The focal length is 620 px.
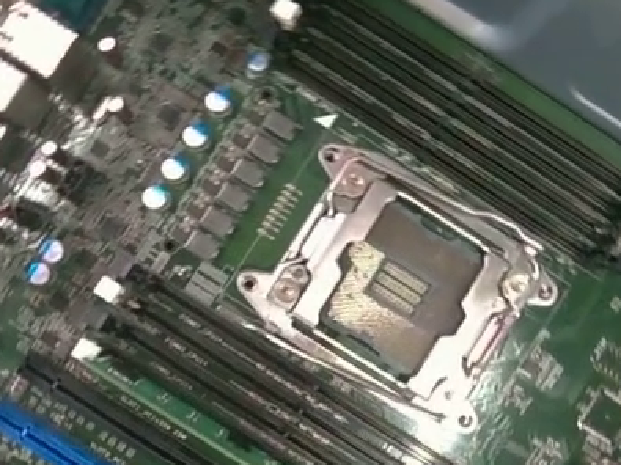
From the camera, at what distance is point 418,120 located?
23.6 centimetres

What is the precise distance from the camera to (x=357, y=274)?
0.230 meters

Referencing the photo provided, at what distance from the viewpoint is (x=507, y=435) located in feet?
0.758

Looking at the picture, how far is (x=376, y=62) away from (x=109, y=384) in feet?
0.503

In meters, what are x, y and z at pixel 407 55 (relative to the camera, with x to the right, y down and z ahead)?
(0.036, -0.065, 0.241)

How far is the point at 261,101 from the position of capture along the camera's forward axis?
0.775 feet

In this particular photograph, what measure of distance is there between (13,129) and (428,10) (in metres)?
0.160

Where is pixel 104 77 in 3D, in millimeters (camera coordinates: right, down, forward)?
(-77, -58, 233)

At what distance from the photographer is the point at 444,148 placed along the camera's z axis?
0.240 m

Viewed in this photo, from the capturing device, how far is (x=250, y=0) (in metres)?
0.241

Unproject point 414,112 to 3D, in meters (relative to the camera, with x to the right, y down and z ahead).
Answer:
(0.038, -0.044, 0.236)

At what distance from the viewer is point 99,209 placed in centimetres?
22.8

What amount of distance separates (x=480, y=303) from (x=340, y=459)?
7.7 cm

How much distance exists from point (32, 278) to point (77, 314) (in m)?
0.021

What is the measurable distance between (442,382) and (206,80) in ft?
0.467

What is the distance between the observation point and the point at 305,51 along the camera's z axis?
0.238 metres

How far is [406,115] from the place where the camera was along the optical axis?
0.239 meters

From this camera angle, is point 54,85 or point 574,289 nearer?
point 54,85

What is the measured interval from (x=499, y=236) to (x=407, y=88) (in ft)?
0.213
